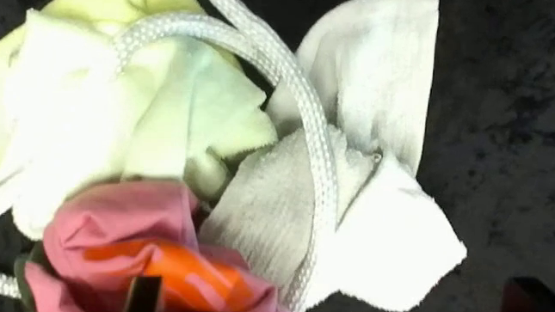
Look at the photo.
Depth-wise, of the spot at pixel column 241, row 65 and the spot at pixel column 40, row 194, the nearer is the spot at pixel column 40, row 194.
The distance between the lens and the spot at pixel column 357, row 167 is 15 in.
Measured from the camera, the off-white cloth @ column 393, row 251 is 17 in away.
